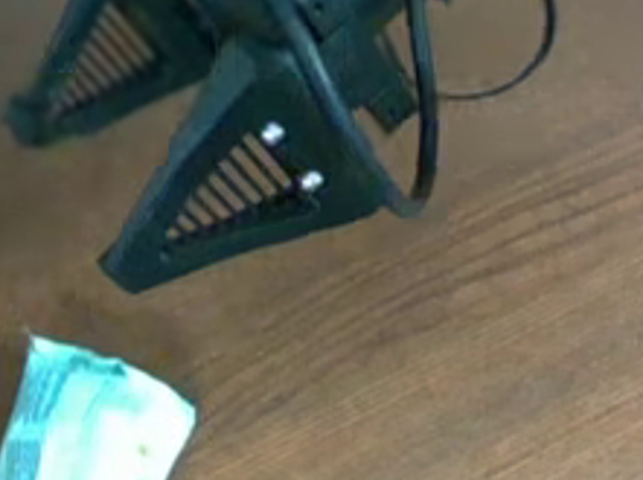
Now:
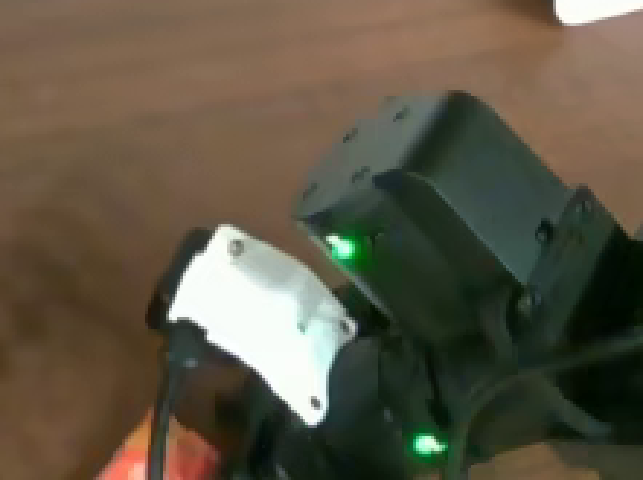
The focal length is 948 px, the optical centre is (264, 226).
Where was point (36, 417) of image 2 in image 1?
out of view
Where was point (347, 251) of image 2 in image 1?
moved
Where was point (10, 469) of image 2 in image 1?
out of view
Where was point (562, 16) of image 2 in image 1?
out of view
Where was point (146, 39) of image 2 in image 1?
out of view
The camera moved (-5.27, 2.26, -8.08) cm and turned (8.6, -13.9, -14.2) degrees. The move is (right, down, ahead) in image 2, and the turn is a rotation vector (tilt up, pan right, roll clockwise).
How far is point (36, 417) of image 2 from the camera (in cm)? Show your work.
Match in image 1: out of view, so can't triangulate
Depth ≈ 48.4 cm
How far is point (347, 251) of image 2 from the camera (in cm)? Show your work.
Match in image 1: it moved, so can't triangulate
Depth ≈ 28.4 cm
